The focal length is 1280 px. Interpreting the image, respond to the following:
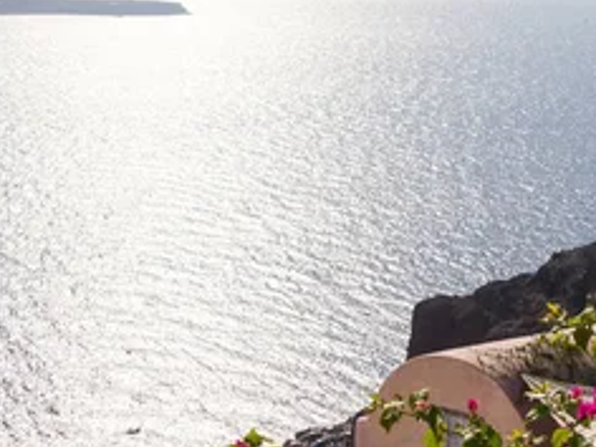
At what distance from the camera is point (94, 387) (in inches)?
2866

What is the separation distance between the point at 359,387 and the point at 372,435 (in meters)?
47.4

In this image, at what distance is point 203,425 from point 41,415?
828cm

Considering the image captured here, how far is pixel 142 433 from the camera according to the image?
222 ft

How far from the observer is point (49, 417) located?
68333 millimetres

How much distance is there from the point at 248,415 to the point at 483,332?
13.2 m

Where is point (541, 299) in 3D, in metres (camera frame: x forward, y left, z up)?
(67.55, -12.90, -4.02)

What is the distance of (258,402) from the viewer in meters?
70.4

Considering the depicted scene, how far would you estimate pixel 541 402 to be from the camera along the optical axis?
247 inches

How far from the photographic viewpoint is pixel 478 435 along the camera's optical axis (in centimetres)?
582

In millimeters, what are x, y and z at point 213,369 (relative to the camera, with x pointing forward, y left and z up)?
(75440, 4810, -8400)

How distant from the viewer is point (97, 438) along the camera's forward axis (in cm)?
6685

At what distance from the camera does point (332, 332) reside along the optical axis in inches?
3154

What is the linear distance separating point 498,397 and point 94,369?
5565 centimetres

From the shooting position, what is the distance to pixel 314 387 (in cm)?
7162

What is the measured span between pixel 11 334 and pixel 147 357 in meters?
8.64

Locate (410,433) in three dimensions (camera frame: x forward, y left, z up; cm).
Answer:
(2298, -201, -371)
